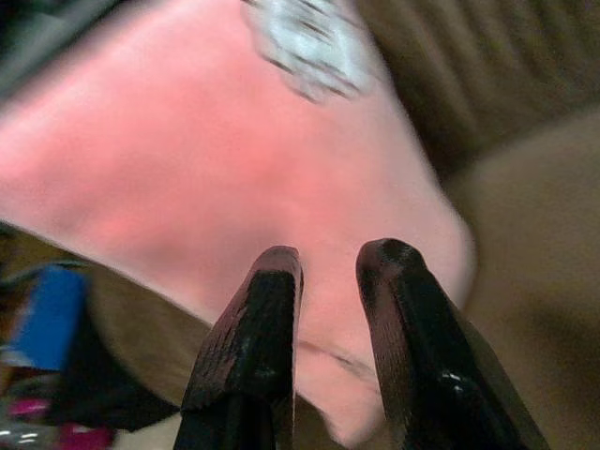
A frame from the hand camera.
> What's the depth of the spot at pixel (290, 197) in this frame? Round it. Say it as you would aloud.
twenty-five centimetres
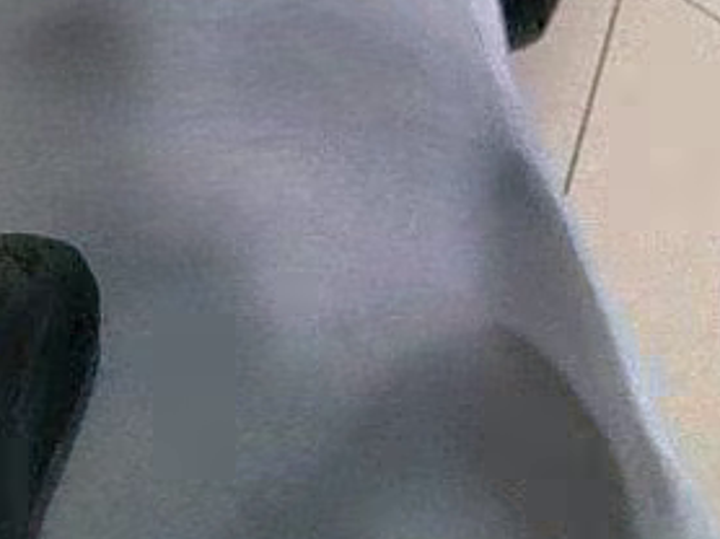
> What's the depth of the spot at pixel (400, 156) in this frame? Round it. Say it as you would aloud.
fourteen centimetres
